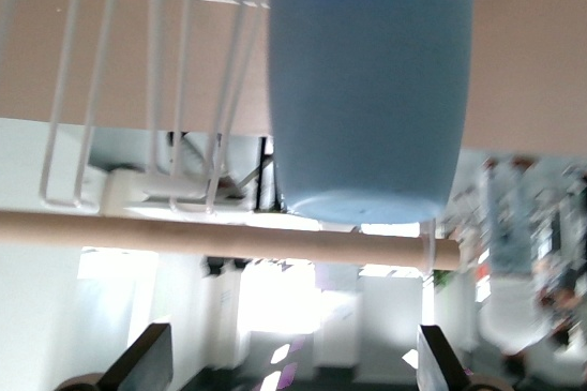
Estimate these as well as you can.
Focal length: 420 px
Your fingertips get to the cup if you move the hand 2.3 cm right, 9.8 cm up and 3.6 cm back.
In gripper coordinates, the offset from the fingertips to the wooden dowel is 4.2 cm left, 3.8 cm up and 0.6 cm forward.
